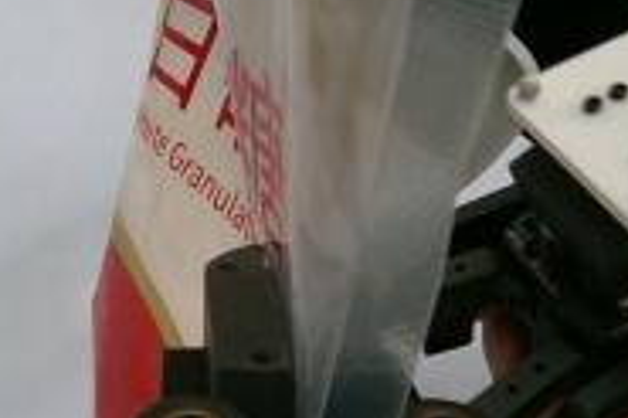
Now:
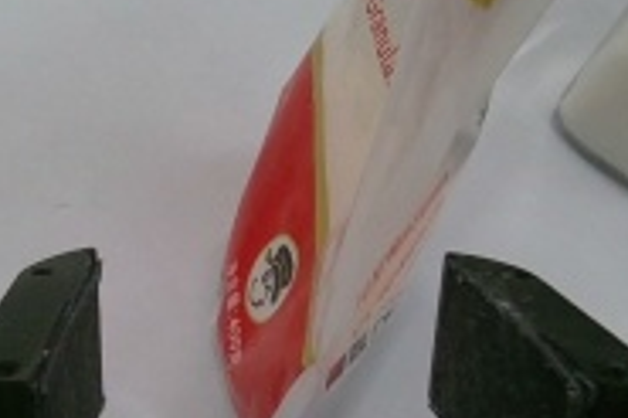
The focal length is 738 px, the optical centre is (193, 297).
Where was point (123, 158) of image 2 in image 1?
out of view
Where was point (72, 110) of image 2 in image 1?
out of view
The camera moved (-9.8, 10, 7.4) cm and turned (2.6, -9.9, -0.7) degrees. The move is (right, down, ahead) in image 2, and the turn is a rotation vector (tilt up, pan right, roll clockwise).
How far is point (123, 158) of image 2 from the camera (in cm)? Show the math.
In image 1: out of view, so can't triangulate
Depth by eye ≈ 24.2 cm
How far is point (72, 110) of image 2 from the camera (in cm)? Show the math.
In image 1: out of view, so can't triangulate
Depth by eye ≈ 25.1 cm
